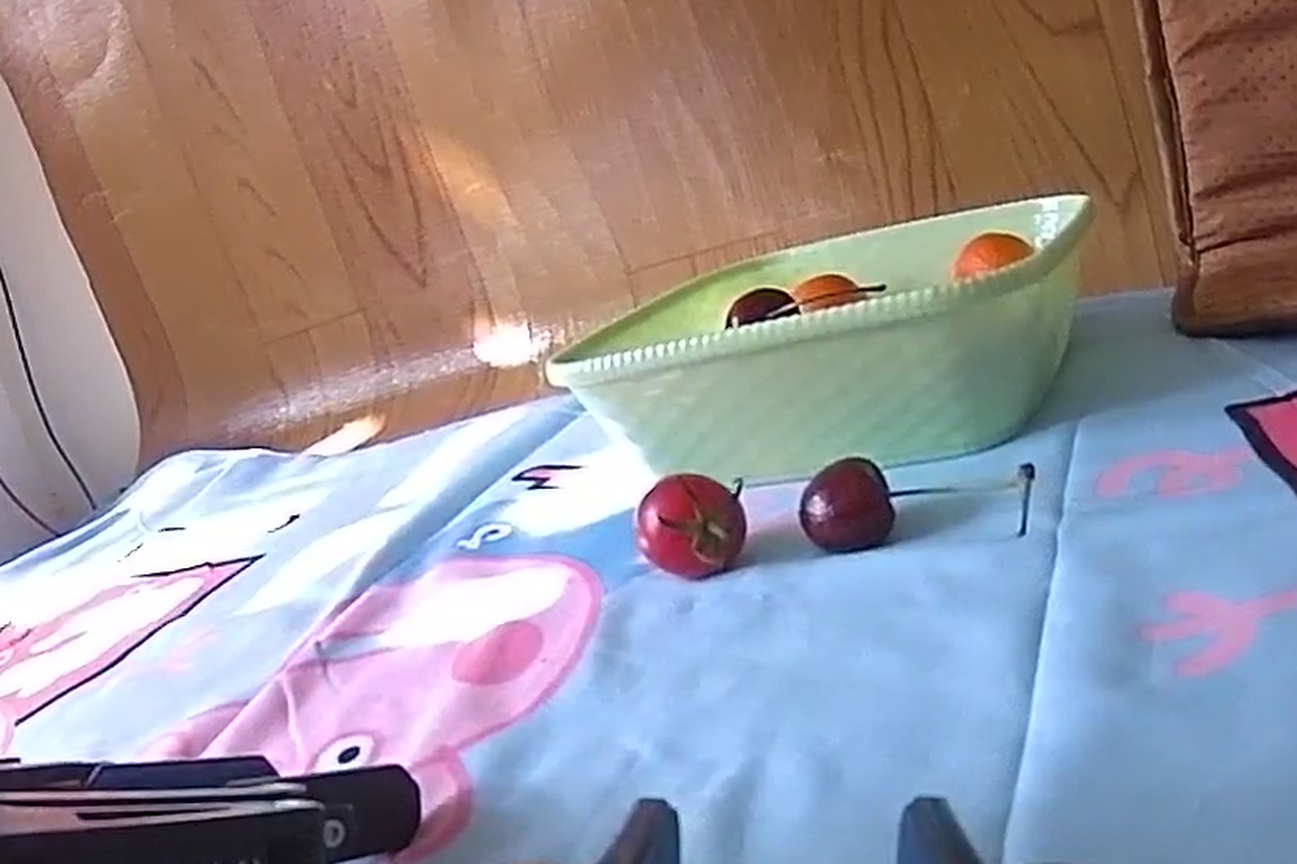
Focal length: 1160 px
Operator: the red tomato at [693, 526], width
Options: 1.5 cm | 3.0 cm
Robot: 3.0 cm
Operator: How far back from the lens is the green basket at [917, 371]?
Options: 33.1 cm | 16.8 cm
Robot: 33.1 cm
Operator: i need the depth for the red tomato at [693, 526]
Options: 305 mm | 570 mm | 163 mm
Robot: 305 mm
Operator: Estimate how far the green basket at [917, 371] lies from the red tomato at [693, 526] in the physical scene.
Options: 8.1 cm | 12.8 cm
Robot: 8.1 cm
